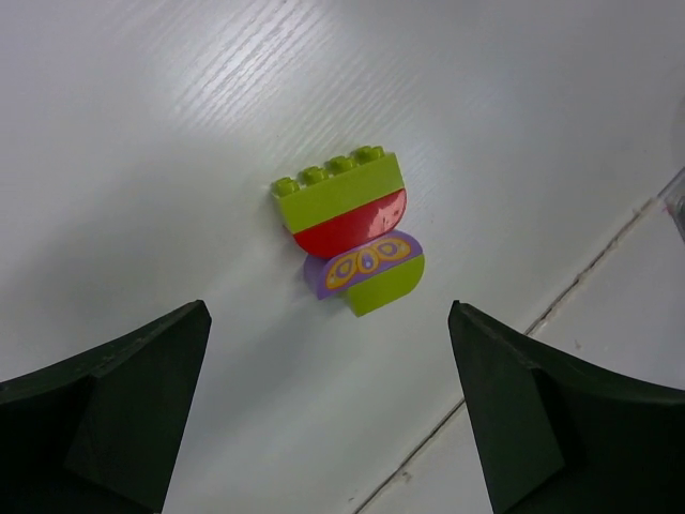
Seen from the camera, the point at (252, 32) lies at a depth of 0.202 meters.
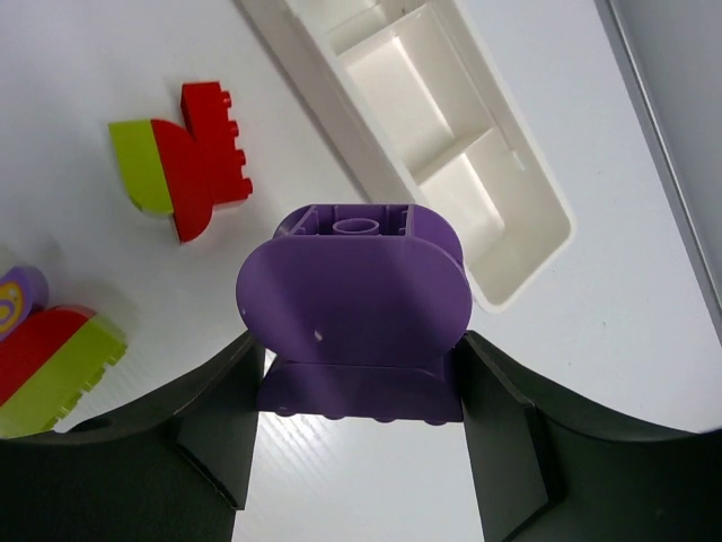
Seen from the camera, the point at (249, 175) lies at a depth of 0.268 meters.
